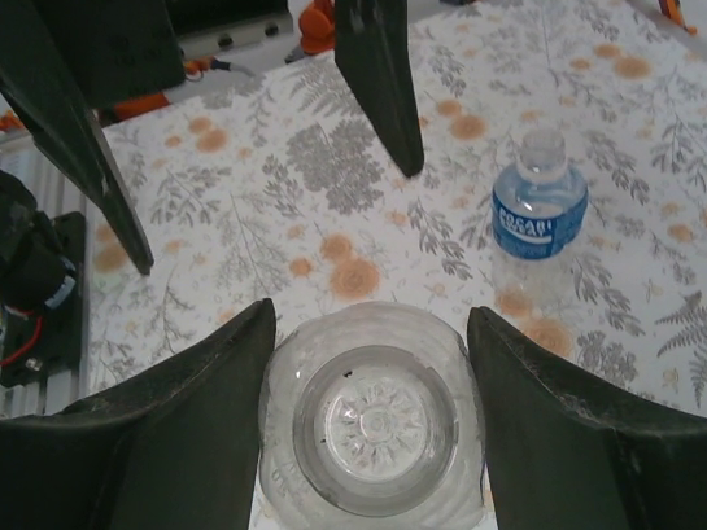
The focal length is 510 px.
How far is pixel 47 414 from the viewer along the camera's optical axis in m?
0.462

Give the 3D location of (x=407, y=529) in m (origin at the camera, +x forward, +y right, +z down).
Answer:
(0.113, 0.012, 0.058)

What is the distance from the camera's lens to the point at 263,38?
0.209m

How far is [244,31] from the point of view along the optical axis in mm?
204

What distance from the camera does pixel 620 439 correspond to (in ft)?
0.178

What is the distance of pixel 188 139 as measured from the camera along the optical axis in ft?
2.096

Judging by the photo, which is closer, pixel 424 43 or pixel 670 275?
pixel 670 275

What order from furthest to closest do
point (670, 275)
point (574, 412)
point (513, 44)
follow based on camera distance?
point (513, 44)
point (670, 275)
point (574, 412)

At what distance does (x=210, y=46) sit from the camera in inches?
8.03

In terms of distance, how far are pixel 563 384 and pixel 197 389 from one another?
2.43 inches

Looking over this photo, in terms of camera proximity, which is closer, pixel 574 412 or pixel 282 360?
pixel 574 412

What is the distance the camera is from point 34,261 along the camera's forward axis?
48.4cm

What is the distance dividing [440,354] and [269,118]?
561 millimetres

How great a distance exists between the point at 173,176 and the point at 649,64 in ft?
1.850

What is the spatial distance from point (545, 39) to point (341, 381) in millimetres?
634

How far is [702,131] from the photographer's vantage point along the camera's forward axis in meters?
0.486

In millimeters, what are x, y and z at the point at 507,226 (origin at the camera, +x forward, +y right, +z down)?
(347, 107, -27)

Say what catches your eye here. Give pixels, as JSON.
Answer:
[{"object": "clear bottle", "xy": [370, 428]}]
